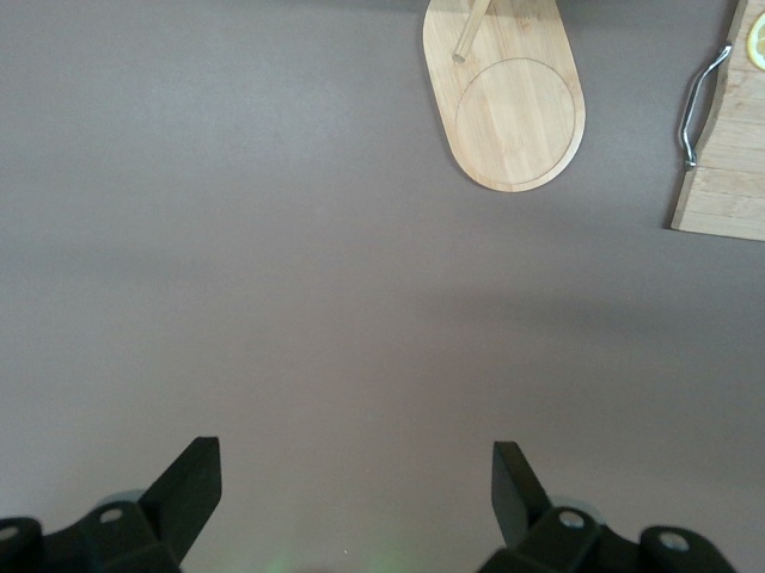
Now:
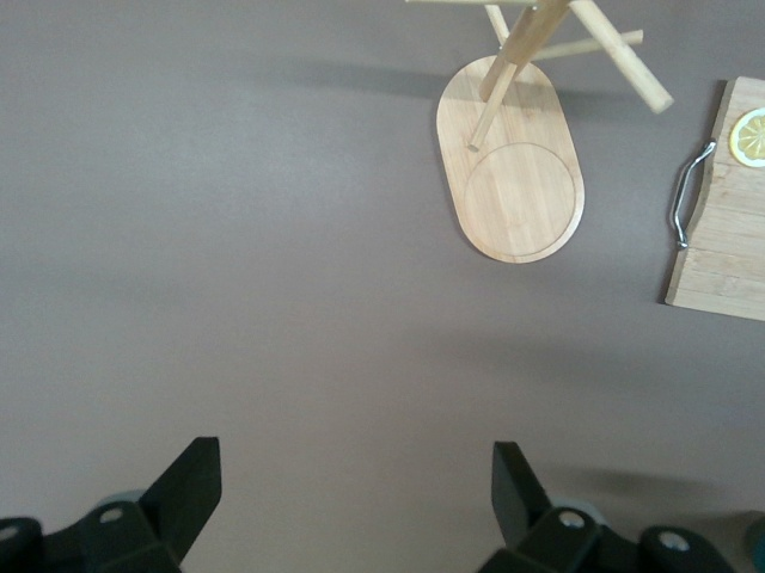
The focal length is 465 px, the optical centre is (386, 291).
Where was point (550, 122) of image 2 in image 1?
[547, 33]
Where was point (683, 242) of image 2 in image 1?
[691, 161]
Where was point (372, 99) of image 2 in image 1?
[352, 17]
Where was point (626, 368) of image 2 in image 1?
[630, 297]
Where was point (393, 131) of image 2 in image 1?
[377, 53]
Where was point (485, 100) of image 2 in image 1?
[472, 7]
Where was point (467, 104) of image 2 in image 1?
[456, 16]
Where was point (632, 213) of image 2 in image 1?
[637, 131]
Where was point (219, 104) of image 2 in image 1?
[186, 31]
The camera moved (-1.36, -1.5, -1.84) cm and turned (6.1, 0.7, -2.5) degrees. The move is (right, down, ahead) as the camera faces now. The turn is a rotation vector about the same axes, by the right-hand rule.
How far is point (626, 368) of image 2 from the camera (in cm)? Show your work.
Same point in image 1: (630, 297)
Lens distortion: small
Corrected for the turn = (630, 297) rotated by (-6.1, -0.7, 2.5) degrees = (623, 357)
Disparity in y = 357 - 368 = -11 px
Pixels from centre = 357 - 291 = 66 px
Depth = (focal length * move down - pixels from centre * move ahead) / disparity = (465 * (-1.5) - 66 * (-1.84)) / (-11) = (-697.5 - (-121.44)) / (-11) = -576.06 / (-11) = 52.4 cm
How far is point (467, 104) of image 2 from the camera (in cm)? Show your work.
Same point in image 1: (456, 16)
Lens distortion: small
Corrected for the turn = (456, 16) rotated by (-6.1, -0.7, 2.5) degrees = (457, 82)
Disparity in y = 82 - 104 = -22 px
Pixels from centre = 82 - 291 = -209 px
Depth = (focal length * move down - pixels from centre * move ahead) / disparity = (465 * (-1.5) - (-209) * (-1.84)) / (-22) = (-697.5 - 384.56) / (-22) = -1082.06 / (-22) = 49.2 cm
